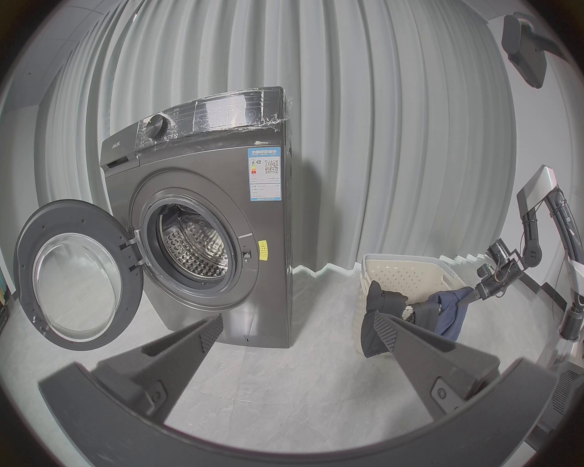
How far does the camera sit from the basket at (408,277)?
61.3 cm.
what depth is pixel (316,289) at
93.5 cm.
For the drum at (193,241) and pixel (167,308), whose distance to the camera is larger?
The drum at (193,241).
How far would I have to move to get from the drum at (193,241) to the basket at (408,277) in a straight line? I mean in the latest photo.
100.1 cm.
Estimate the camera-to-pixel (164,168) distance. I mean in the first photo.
31.7 cm.
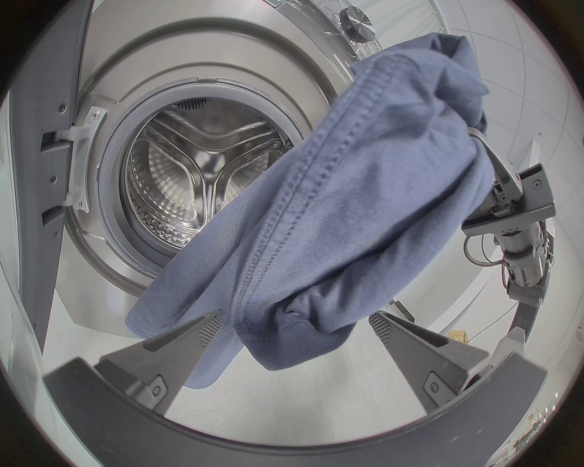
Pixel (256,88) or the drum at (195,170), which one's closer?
Pixel (256,88).
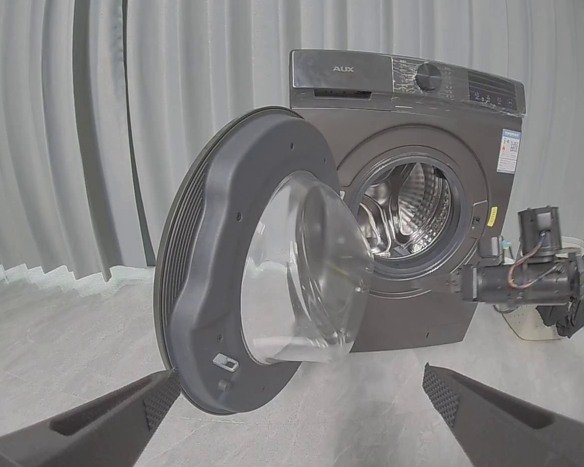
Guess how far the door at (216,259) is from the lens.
22.2 cm.
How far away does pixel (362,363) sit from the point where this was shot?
75.7 cm.
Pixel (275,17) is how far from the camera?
85.4 cm.
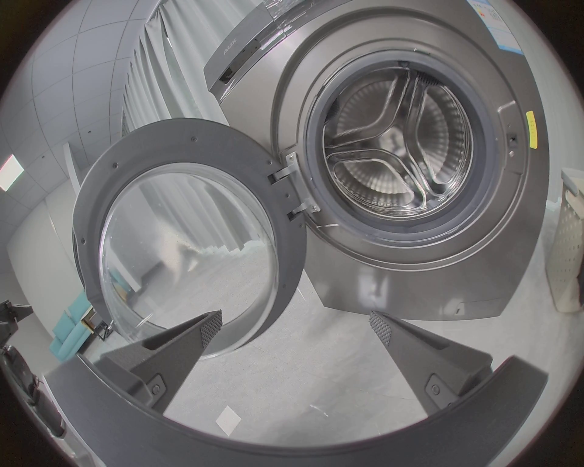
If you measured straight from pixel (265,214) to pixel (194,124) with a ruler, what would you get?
19.3 cm.
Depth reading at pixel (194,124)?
19.1 cm.
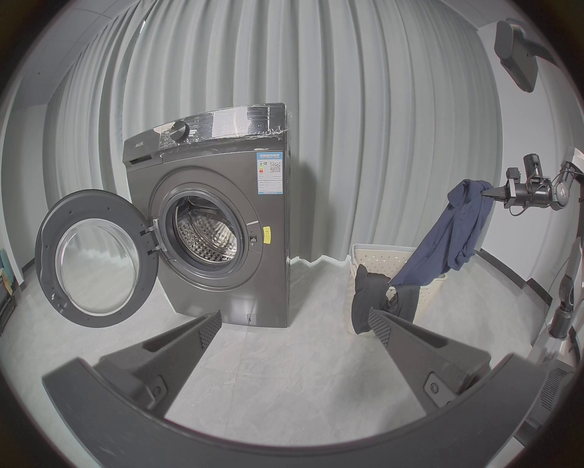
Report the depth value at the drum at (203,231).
77.2 cm.
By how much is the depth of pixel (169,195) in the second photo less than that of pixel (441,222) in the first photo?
58.7 cm.
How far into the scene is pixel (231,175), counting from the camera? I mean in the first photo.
32.3 cm.
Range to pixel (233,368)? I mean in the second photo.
39.9 cm.
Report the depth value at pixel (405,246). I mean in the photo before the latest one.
26.7 cm.
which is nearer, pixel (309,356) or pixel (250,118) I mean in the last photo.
Pixel (250,118).
